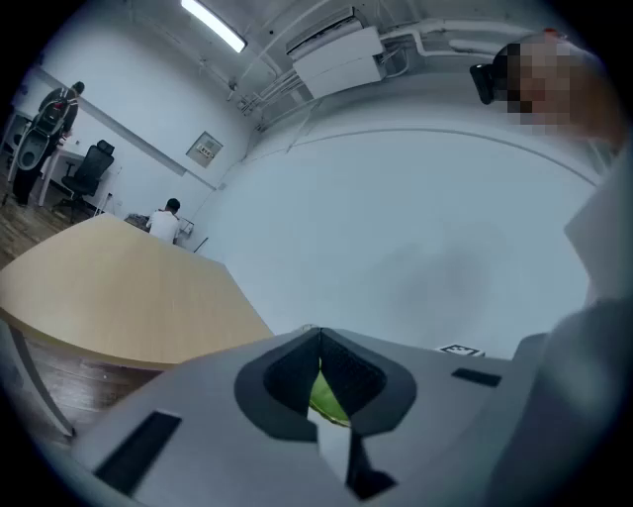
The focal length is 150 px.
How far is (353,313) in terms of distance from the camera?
20.37 inches

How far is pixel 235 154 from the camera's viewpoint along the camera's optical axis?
2.40 metres

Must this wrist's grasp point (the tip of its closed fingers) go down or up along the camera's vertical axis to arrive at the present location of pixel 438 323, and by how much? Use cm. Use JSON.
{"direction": "down", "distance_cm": 15.7}

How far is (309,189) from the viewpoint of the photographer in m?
0.94

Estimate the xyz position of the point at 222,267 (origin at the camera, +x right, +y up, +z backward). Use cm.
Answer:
(-78.4, -11.2, -111.2)

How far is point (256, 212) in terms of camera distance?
1225mm

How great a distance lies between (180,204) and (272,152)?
6.423 ft

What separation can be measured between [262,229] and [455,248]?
3.638 ft

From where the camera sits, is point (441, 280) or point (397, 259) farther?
point (397, 259)

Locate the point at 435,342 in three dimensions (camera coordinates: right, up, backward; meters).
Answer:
(0.358, -0.265, -0.342)

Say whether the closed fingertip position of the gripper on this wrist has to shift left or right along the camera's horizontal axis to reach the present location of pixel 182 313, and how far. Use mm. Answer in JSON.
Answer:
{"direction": "left", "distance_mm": 501}

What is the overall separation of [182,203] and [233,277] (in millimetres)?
2358

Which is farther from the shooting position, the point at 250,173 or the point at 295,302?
the point at 250,173

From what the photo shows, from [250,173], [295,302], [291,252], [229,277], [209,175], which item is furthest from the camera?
[209,175]

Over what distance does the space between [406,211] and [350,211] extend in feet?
0.83

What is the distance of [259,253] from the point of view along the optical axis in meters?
0.97

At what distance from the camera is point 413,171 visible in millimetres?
583

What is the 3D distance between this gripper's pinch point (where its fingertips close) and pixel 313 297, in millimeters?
542

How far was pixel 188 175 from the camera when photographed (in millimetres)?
1985

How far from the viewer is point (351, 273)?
579 millimetres

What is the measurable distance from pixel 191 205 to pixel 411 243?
3.30m

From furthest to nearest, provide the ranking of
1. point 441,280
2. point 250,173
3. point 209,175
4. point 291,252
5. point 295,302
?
point 209,175, point 250,173, point 291,252, point 295,302, point 441,280

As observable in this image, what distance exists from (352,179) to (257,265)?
779mm

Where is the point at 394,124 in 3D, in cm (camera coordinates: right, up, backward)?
(53.1, 89.8, -76.8)

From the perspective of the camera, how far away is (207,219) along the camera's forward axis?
2.19m

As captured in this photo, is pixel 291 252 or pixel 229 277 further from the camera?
pixel 229 277

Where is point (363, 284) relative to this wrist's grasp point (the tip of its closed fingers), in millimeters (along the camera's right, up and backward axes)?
(165, -60, -428)
